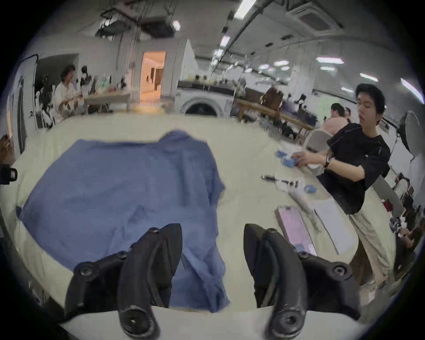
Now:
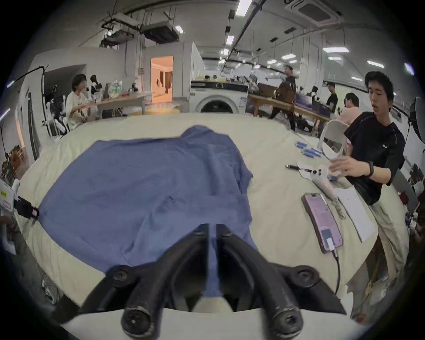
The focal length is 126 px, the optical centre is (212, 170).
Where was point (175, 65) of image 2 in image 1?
[166, 62]
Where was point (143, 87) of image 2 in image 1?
[132, 82]
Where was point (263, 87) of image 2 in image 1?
[250, 92]
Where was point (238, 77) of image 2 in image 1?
[226, 80]
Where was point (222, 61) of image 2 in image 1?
[215, 62]
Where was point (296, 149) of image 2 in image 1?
[275, 159]
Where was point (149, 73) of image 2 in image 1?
[140, 68]
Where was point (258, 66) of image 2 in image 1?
[250, 69]
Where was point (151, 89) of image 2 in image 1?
[140, 85]
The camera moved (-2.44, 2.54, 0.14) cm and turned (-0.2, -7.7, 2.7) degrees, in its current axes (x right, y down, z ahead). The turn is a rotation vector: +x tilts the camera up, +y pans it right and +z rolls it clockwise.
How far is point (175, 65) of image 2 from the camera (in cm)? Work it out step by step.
In image 1: (166, 62)
Lens distortion: too large to triangulate
Depth: about 426.0 cm
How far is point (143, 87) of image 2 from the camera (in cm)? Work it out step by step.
In image 1: (132, 82)
Lens distortion: too large to triangulate
Depth: about 462.9 cm
